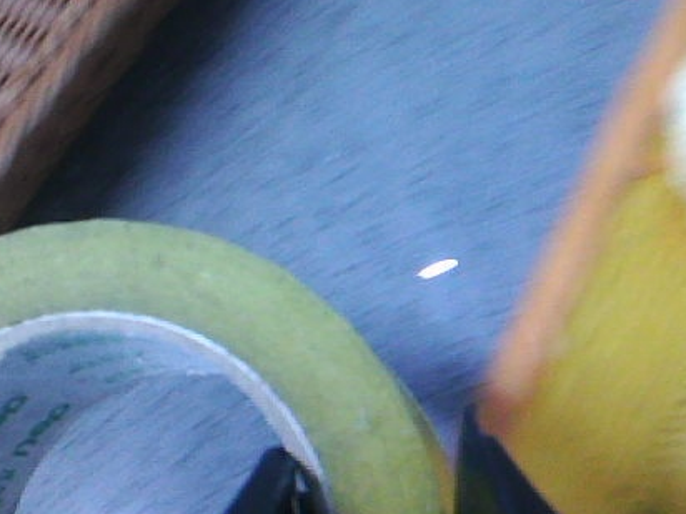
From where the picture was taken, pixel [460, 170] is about 30.1cm away.
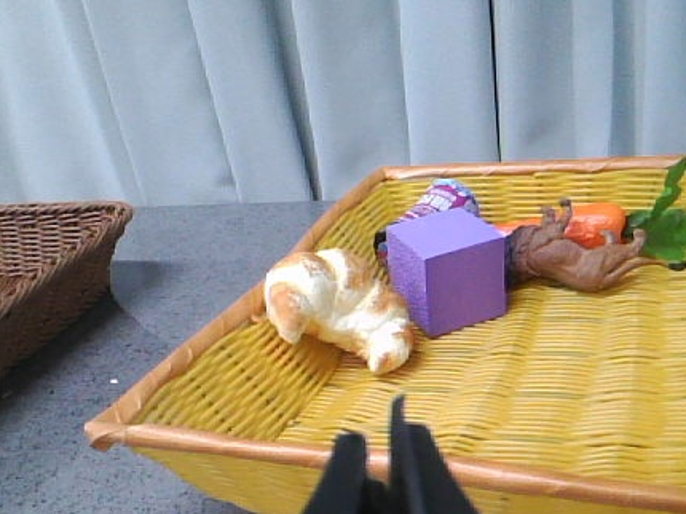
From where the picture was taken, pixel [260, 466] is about 31.8cm away.
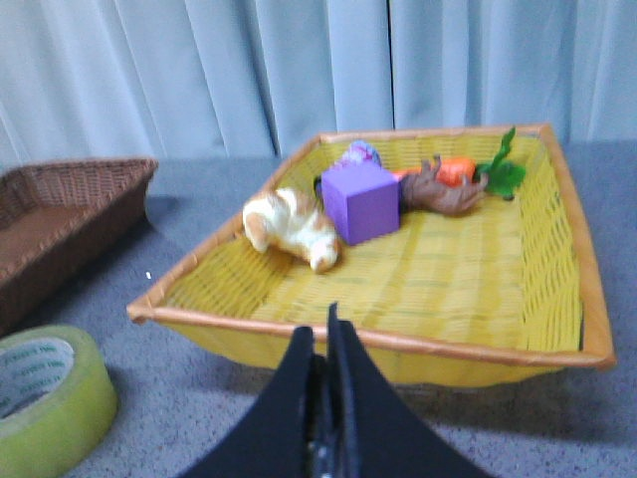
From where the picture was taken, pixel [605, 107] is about 65.1cm away.
